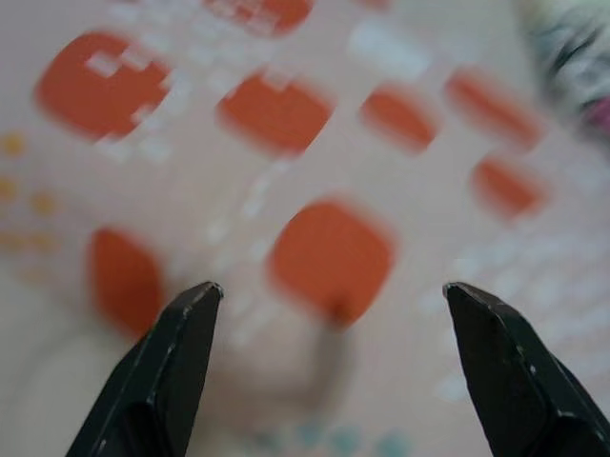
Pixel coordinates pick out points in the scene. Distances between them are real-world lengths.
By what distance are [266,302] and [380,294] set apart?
49 mm

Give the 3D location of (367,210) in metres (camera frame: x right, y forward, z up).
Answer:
(0.027, 0.176, 0.008)

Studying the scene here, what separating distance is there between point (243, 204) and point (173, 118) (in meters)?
0.052

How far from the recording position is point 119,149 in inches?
6.79

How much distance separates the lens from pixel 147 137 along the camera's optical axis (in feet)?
0.572

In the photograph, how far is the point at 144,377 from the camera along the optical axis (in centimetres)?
7.0

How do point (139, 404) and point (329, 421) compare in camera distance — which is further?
point (329, 421)

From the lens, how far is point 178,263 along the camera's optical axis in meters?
0.167

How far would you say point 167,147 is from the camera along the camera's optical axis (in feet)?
0.572

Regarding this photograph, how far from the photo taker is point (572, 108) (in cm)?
42.6

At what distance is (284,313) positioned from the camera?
0.166m

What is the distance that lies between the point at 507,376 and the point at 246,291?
11.1 cm

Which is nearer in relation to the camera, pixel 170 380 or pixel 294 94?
pixel 170 380

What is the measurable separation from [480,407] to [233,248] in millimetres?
113

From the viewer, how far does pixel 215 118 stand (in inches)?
7.07

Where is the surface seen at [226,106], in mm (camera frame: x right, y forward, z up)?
(-39, 182, 58)

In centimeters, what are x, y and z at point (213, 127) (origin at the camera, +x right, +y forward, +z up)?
(-4.4, 17.9, 4.7)

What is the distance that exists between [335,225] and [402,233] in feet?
0.099

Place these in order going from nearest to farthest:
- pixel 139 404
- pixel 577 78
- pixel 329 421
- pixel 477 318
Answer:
1. pixel 139 404
2. pixel 477 318
3. pixel 329 421
4. pixel 577 78

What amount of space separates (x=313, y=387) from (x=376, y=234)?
0.232ft

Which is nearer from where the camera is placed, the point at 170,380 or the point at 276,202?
the point at 170,380

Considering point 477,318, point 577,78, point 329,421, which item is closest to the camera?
point 477,318

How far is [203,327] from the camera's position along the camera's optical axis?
96 millimetres
